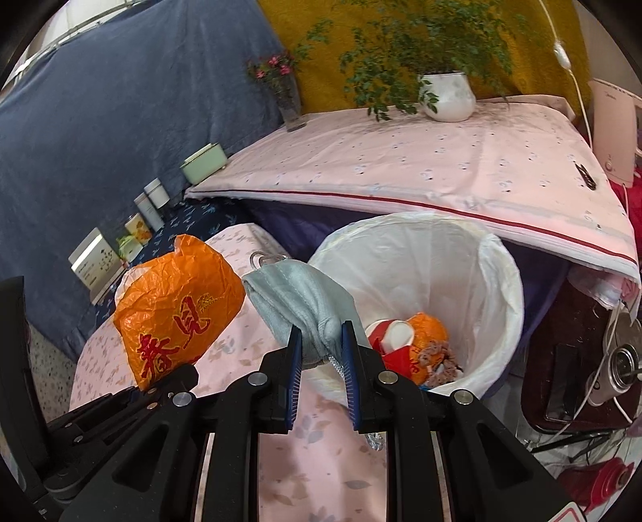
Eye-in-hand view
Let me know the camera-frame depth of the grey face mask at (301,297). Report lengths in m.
Looks like 0.13 m.
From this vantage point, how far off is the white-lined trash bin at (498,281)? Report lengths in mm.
Maybe 212 mm.
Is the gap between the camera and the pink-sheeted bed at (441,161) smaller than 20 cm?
No
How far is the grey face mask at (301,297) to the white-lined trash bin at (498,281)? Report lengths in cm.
Estimated: 21 cm.
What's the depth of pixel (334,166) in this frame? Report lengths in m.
I'd say 0.46 m.
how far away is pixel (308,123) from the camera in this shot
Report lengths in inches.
40 in.
